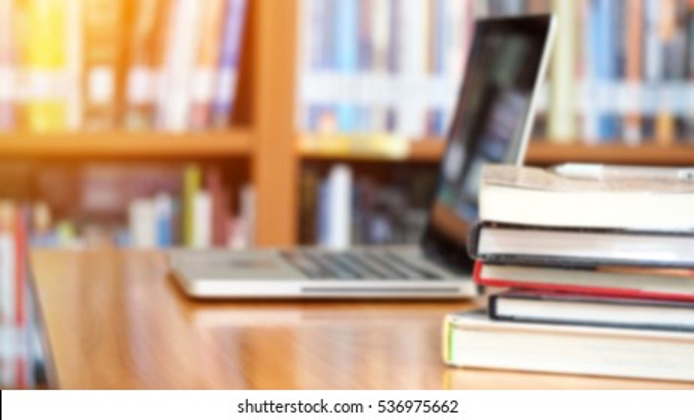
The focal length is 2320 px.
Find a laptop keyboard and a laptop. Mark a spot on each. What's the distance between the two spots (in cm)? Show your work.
Laptop keyboard: at (356, 266), depth ≈ 181.4 cm
Laptop: at (448, 210), depth ≈ 192.3 cm
Difference in the image plane ≈ 8.8 cm
Depth difference = 192.3 − 181.4 = 10.9 cm
Straight-line distance = √(difference in the image plane² + depth difference²) = √(8.8² + 10.9²) = 14.0 cm
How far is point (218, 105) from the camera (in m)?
2.607
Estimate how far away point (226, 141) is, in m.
2.579
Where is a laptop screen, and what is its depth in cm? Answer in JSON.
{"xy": [485, 125], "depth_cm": 183.0}
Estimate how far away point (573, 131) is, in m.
2.664
